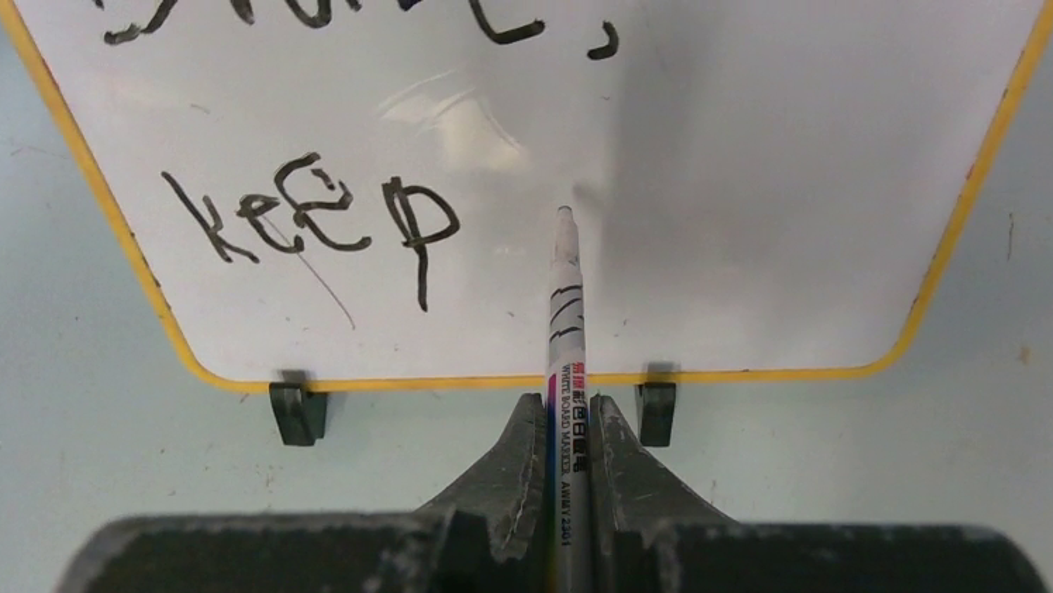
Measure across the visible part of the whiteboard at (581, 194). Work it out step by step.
Actual size ~ 28.3 cm
Endpoints: (99, 194), (973, 194)
Size in pixels = 973 - 99 = 874 px
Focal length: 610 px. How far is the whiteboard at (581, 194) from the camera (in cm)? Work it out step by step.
Distance from the camera = focal length * actual size / size in pixels = 610 * 28.3 / 874 = 19.8 cm
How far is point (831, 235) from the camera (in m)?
0.21
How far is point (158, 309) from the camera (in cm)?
21.9
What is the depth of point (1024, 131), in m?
0.30
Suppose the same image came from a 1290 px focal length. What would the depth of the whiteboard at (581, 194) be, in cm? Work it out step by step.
Distance from the camera = focal length * actual size / size in pixels = 1290 * 28.3 / 874 = 41.8 cm
